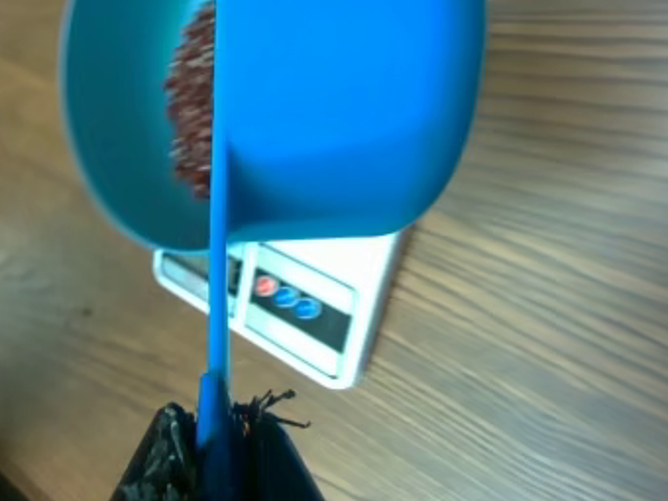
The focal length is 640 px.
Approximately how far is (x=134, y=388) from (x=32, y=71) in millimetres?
266

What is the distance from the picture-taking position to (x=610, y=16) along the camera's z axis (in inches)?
10.80

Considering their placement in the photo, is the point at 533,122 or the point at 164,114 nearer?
the point at 533,122

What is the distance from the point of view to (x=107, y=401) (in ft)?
1.540

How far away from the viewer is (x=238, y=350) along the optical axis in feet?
1.300

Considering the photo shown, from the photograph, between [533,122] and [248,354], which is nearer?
[533,122]

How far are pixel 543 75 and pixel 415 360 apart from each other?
14.9 centimetres

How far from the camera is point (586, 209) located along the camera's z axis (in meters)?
0.288

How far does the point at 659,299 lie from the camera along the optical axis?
0.279m

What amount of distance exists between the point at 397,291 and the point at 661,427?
0.403 ft

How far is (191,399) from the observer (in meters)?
0.420

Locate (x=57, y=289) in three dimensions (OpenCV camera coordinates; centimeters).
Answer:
(-22.2, 3.2, 49.0)

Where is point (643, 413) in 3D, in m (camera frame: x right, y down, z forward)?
(0.125, 0.066, 0.288)

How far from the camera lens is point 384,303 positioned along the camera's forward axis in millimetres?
342

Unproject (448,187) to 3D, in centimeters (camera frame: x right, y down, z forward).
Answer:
(5.4, -3.1, 31.7)

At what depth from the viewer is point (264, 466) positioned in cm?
7.4

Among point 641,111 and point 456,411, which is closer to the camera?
point 641,111

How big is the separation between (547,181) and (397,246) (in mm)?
74

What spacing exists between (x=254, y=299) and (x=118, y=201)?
0.100 m

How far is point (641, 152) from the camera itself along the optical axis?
27.6 cm

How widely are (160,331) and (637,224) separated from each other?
0.963 ft

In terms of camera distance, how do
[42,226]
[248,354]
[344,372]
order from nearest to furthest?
[344,372] < [248,354] < [42,226]

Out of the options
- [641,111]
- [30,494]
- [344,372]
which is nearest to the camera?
[641,111]
